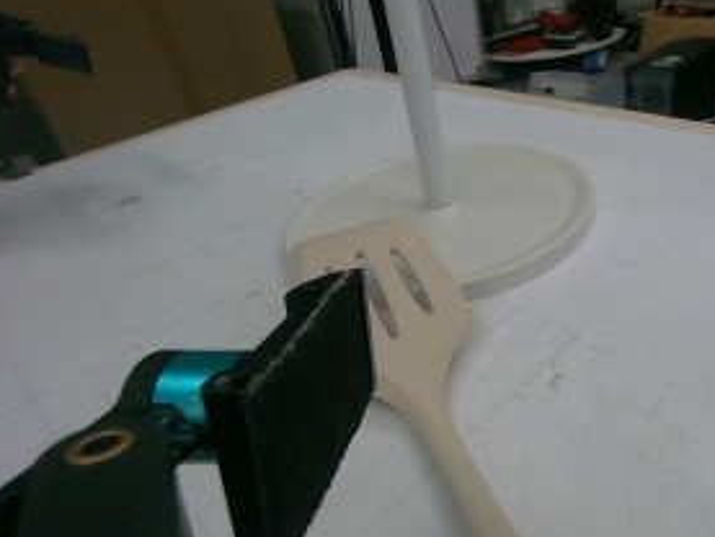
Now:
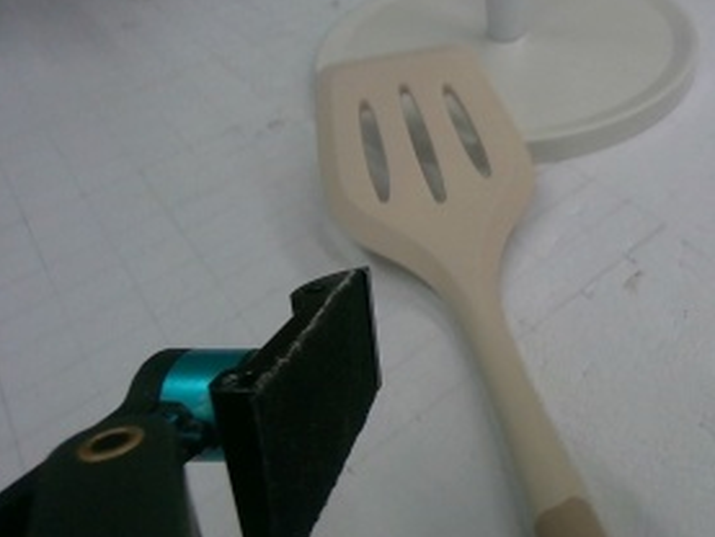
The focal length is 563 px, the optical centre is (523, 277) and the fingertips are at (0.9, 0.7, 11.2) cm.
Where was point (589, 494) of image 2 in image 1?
out of view
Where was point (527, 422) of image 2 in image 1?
[475, 499]
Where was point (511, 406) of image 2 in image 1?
[461, 490]
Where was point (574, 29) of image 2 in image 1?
[495, 192]
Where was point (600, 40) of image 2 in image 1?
[515, 198]
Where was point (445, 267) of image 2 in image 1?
[402, 389]
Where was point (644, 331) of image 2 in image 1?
[565, 419]
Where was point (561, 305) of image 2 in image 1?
[498, 408]
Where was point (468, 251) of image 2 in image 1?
[420, 374]
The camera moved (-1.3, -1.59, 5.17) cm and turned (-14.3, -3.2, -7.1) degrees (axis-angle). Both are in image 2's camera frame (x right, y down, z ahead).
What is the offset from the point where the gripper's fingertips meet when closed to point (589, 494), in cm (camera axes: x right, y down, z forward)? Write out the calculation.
Match in image 1: out of view, so can't triangulate
Depth ≈ 15.1 cm
Right of the camera = (x - centre x) * depth / focal length = (589 - 523) * 15.1 / 563 = 1.8 cm
Down from the camera = (y - centre y) * depth / focal length = (494 - 277) * 15.1 / 563 = 5.8 cm
From the fingertips = (right, down, depth) - fingertips = (1.8, 5.8, 15.1) - (0.9, 0.7, 11.2) = (0.9, 5.1, 3.9) cm
Between the fingers? no
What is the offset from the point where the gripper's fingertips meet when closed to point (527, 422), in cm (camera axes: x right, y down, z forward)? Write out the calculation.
Match in image 1: (475, 499)
Lens distortion: small
Without the rotation = (475, 499) rotated by (14.3, 3.2, 7.1) degrees = (492, 343)
Shift in y = 343 - 422 = -79 px
Pixels from centre = 343 - 277 = 66 px
Depth = (focal length * move down - pixels from centre * move ahead) / shift = (563 * (-1.59) - 66 * 5.17) / (-79) = (-895.17 - 341.22) / (-79) = -1236.39 / (-79) = 15.7 cm
Right of the camera = (x - centre x) * depth / focal length = (527 - 523) * 15.7 / 563 = 0.1 cm
Down from the camera = (y - centre y) * depth / focal length = (422 - 277) * 15.7 / 563 = 4.0 cm
From the fingertips = (right, down, depth) - fingertips = (0.1, 4.0, 15.7) - (0.9, 0.7, 11.2) = (-0.8, 3.3, 4.5) cm
Between the fingers? no
